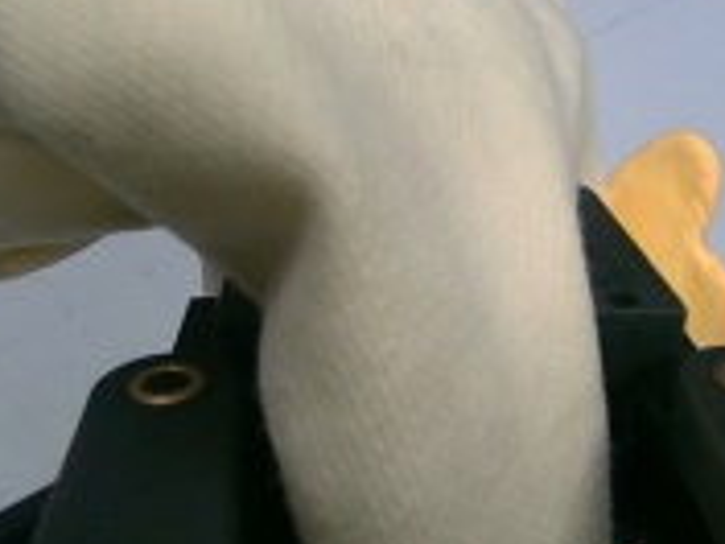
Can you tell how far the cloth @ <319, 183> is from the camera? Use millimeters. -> about 76 millimetres
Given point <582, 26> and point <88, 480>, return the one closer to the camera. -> point <88, 480>
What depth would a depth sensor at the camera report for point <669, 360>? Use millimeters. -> about 89 millimetres
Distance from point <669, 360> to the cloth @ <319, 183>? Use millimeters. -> about 41 millimetres
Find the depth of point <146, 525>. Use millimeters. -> about 63 millimetres
